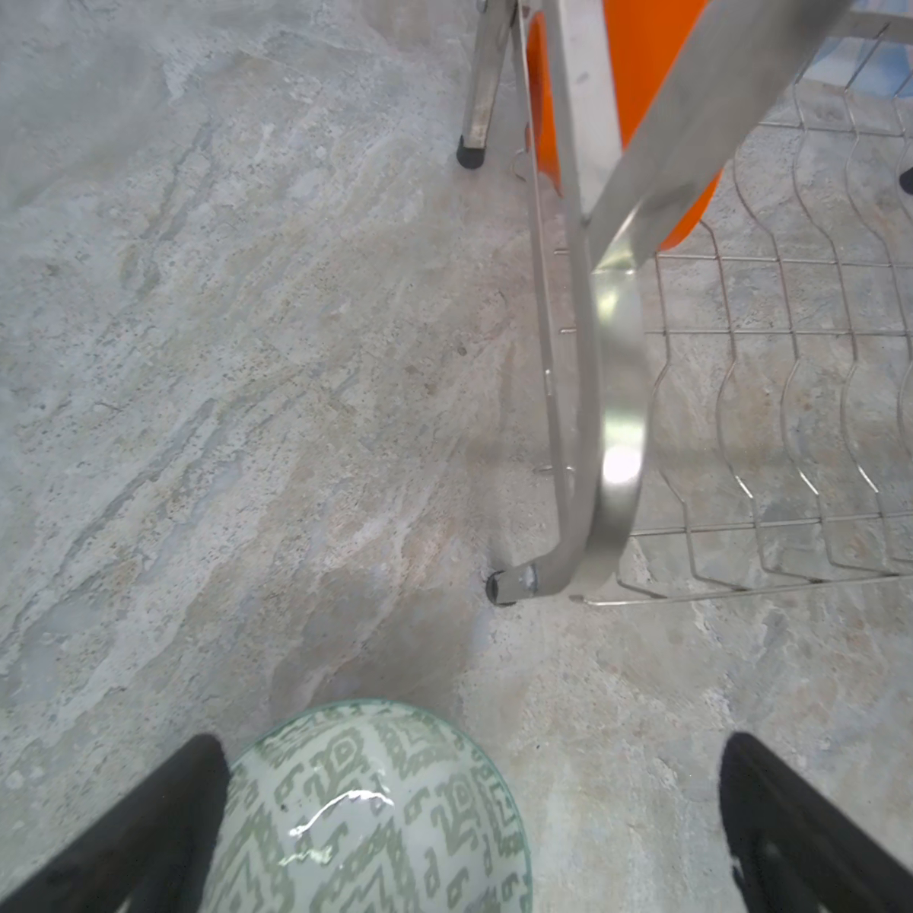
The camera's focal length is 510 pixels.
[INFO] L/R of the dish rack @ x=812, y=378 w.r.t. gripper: right
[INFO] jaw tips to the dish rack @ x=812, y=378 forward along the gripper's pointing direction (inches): 9.2
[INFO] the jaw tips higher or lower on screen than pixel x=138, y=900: higher
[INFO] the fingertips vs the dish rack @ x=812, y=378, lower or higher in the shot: lower
